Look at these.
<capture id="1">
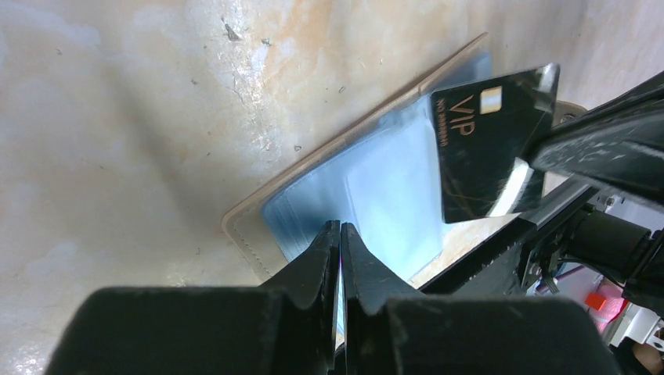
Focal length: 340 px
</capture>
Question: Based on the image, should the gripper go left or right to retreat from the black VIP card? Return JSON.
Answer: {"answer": "left"}

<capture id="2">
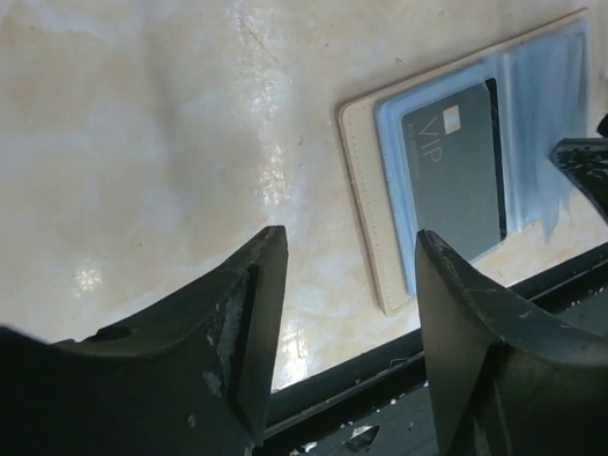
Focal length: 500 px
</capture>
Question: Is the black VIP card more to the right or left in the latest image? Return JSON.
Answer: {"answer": "right"}

